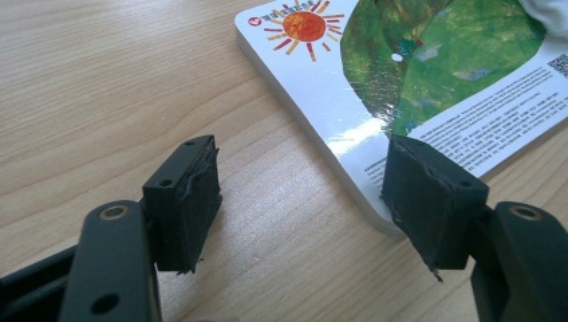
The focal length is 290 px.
Where in the image do you see the book, and how far from the camera (in metres)?
column 415, row 87, 0.132 metres

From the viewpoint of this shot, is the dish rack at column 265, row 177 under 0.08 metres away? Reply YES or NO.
I can't tell, because I don't see any dish rack.

Give me the depth of pixel column 200, row 287.
~0.097 metres

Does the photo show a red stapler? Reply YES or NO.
NO

